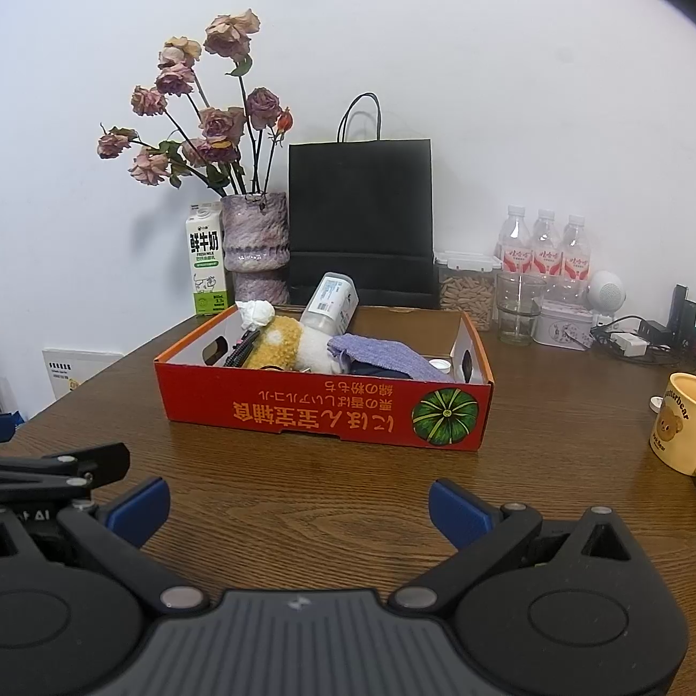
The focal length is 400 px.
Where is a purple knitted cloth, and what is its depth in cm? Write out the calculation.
Pixel: (384, 354)
Edges: (330, 339), (437, 369)
Span in the image = √((437 − 330)² + (369 − 339)²) = 111 px
Physical span ≈ 12.9 cm
Depth = focal length × physical span / span in the image = 400 × 12.9 / 111 = 46.5 cm
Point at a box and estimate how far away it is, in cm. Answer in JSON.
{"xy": [360, 409], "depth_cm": 35.1}
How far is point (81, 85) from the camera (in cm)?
74.5
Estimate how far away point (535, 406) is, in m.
0.408
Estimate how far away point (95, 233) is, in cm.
93.7
